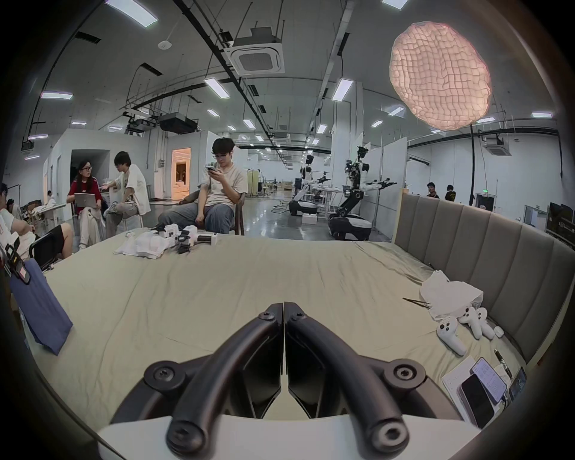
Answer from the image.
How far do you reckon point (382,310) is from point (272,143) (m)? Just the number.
8.17
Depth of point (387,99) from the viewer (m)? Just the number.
4.74
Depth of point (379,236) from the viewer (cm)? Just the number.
285
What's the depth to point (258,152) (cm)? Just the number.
743
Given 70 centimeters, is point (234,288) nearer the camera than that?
Yes
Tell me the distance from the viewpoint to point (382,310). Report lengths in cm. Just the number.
43
